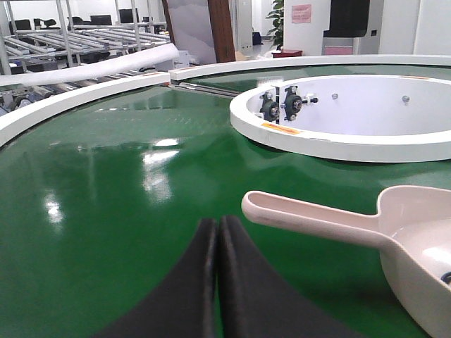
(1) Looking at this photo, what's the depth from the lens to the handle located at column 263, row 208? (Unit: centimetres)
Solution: Its depth is about 27.9cm.
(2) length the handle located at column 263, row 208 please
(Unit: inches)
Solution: Best guess, 4.8in.
